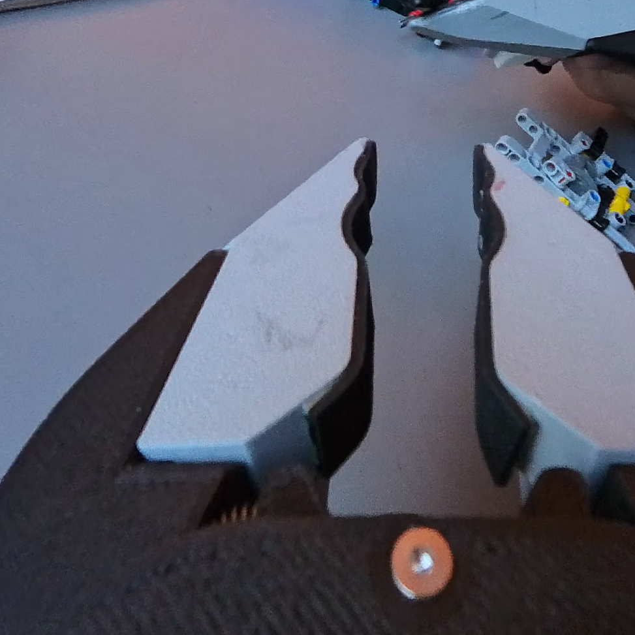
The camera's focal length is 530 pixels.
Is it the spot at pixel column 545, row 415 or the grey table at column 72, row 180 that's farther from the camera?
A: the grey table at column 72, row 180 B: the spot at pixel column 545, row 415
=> A
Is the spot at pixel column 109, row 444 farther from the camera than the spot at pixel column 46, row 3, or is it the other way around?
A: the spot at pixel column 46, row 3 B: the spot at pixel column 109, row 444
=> A
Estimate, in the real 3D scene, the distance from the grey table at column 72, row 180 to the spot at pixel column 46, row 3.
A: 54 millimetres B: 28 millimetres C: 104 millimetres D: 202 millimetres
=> C
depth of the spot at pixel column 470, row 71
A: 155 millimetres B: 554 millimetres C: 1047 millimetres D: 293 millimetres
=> D
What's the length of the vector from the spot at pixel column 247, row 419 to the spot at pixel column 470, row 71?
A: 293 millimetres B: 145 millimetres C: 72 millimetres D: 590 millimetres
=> A
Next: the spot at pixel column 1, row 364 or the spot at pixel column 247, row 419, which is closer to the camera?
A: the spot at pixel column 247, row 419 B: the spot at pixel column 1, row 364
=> A
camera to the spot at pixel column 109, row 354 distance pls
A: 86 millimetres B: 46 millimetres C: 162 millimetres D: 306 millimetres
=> A
